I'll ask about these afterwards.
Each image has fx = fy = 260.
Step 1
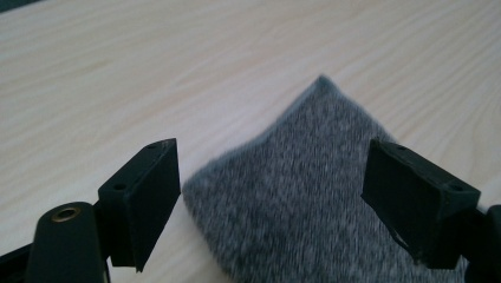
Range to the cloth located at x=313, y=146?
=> 7.2 in
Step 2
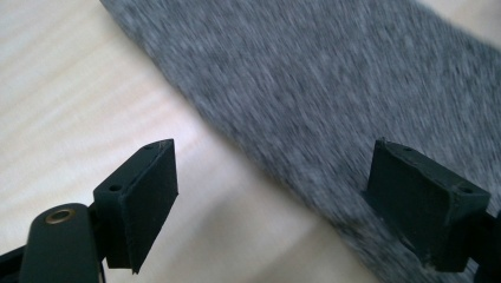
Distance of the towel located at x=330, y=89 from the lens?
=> 5.0 in
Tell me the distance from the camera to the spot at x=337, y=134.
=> 4.5 in
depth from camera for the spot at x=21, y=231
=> 4.8 in
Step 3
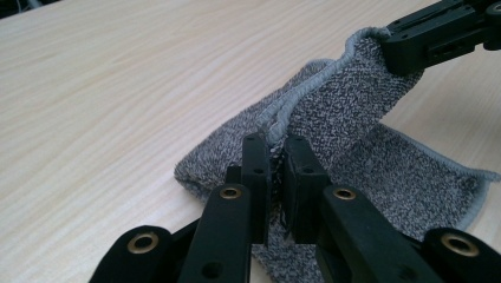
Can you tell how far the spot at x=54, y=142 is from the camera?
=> 7.9 in
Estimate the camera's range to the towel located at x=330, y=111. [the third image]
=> 4.4 in
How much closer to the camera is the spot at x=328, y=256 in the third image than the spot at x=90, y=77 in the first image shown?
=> 5.6 in
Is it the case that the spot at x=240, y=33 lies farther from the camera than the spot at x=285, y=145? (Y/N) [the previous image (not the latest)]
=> Y
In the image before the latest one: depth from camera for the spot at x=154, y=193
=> 3.1 in
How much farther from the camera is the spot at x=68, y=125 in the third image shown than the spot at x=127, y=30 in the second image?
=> 1.8 in
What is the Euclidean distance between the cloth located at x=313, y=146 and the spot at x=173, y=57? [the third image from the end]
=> 5.6 in
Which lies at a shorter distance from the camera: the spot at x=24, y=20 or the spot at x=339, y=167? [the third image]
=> the spot at x=339, y=167
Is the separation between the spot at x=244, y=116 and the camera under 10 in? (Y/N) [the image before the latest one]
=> Y
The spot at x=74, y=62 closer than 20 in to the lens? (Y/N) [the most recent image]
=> Y
